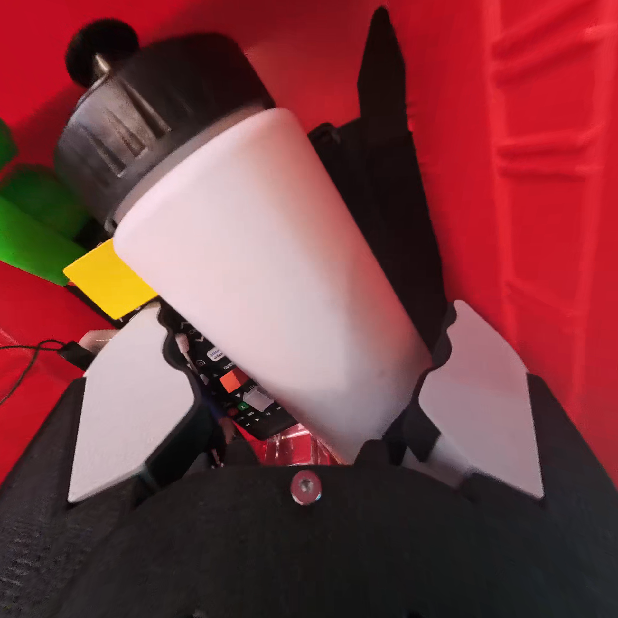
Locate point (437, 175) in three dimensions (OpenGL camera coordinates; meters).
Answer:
(0.054, 0.056, -0.110)

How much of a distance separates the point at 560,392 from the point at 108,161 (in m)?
0.158

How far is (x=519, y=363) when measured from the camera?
0.081 m

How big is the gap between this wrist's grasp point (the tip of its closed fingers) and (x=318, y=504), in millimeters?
106

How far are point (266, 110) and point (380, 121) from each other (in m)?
0.070

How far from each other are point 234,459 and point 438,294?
13.9 cm

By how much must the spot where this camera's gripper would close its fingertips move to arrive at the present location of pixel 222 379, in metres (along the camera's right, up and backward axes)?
(-0.051, -0.051, -0.010)

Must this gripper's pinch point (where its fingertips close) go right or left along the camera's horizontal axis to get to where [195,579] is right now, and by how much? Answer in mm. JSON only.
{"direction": "left", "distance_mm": 16}

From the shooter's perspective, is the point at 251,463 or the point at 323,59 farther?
the point at 323,59

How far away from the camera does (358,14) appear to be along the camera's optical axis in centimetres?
9.7

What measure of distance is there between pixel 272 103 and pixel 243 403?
15.5cm

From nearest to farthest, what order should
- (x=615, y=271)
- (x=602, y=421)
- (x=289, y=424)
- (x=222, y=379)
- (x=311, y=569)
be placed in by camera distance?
(x=311, y=569) < (x=615, y=271) < (x=602, y=421) < (x=222, y=379) < (x=289, y=424)

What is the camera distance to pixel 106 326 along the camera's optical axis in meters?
0.140

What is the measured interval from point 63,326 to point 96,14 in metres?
0.123

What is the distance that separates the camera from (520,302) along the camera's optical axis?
0.310ft

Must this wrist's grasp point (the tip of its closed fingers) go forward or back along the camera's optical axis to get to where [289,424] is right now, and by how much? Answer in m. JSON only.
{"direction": "forward", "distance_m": 0.040}

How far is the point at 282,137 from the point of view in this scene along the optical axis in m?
0.066

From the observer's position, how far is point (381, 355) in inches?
3.72

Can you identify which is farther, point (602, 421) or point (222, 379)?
point (222, 379)

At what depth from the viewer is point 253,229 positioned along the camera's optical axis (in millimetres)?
67

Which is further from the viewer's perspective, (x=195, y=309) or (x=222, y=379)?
(x=222, y=379)

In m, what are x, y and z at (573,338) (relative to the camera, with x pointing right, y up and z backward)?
(0.081, -0.009, -0.080)

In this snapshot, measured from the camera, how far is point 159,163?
2.37 inches

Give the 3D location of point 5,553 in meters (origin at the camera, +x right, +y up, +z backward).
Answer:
(-0.052, -0.042, -0.045)

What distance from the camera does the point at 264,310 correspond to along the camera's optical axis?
77 mm

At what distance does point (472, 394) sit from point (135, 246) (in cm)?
9.9

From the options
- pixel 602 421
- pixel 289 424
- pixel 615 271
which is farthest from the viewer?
pixel 289 424
